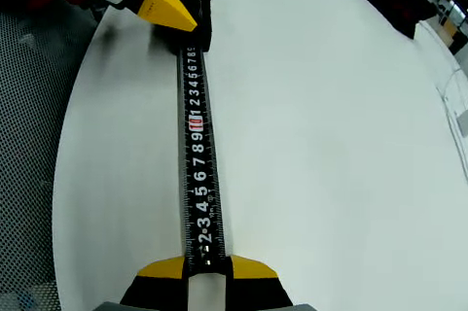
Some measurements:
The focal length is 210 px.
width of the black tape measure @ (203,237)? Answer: Looks like 2.2 centimeters.
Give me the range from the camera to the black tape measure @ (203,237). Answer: Estimated at 11.0 centimeters.
